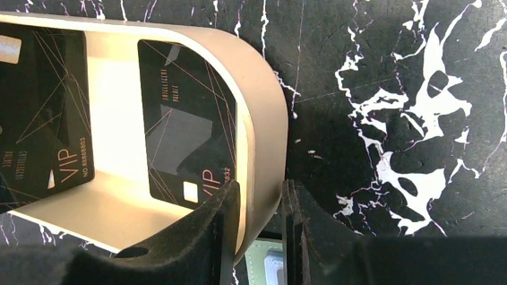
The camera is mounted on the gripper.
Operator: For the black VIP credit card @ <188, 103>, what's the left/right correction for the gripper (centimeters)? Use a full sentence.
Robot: The side offset from the fingertips to the black VIP credit card @ <188, 103> works out to 3 cm left.
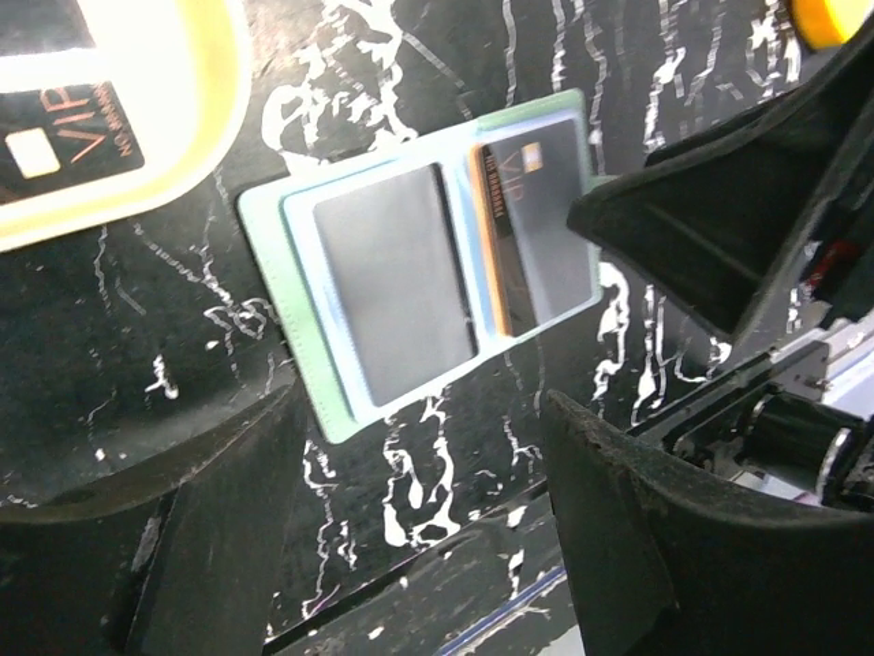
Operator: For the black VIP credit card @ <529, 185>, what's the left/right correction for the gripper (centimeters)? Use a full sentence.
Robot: The side offset from the fingertips to the black VIP credit card @ <529, 185> works out to 4 cm right.
